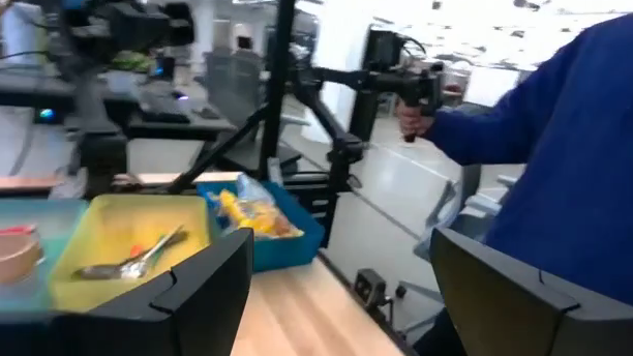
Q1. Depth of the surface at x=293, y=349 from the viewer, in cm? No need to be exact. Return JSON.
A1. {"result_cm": 43}

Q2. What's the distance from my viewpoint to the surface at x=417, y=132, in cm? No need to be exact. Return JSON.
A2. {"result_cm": 69}

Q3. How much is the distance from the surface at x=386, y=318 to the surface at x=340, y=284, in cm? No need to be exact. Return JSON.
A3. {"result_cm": 10}

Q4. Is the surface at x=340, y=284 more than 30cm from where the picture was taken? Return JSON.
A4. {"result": true}

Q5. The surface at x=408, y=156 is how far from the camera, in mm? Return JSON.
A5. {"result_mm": 4955}

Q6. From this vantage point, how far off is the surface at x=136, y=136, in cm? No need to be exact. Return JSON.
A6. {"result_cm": 111}

